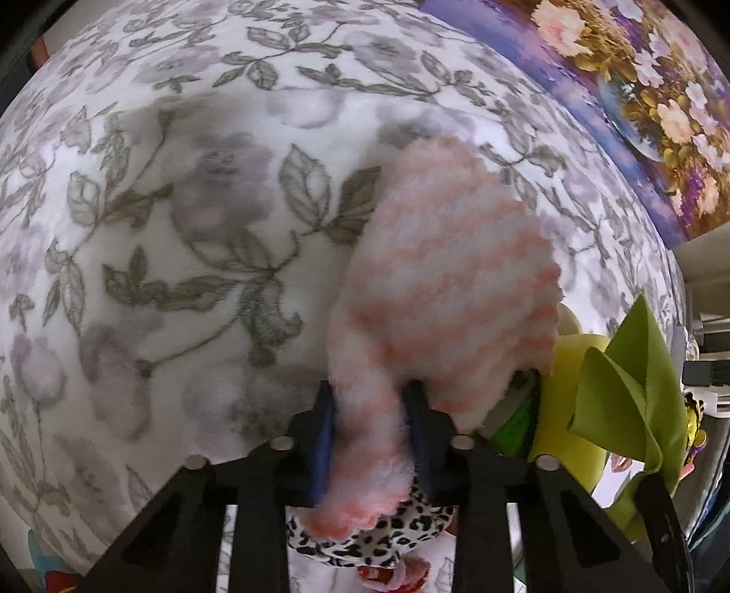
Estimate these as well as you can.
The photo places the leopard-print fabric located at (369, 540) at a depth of 0.08 metres.
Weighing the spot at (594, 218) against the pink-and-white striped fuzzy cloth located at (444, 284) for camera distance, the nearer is the pink-and-white striped fuzzy cloth located at (444, 284).
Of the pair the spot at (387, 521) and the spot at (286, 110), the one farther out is the spot at (286, 110).
